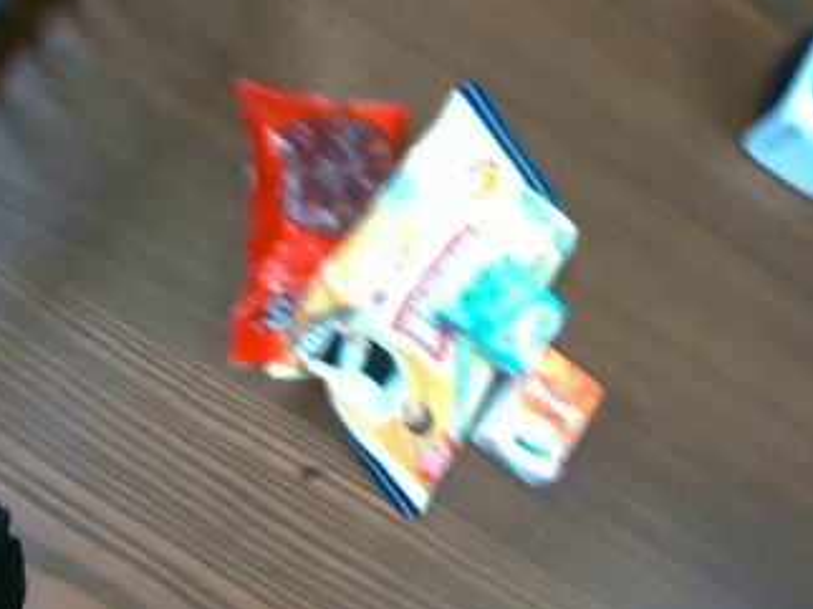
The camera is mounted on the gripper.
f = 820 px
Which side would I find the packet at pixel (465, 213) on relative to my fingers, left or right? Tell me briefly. Right, as far as I can tell.
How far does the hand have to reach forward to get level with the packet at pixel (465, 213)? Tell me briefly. Approx. 378 mm.
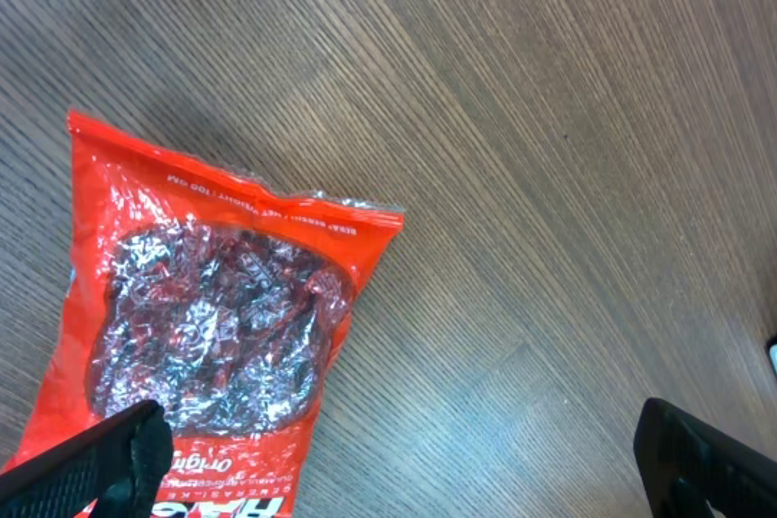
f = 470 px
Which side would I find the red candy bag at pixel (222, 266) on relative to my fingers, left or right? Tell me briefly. Left, as far as I can tell.
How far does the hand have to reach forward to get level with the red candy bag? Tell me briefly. Approx. 66 mm.
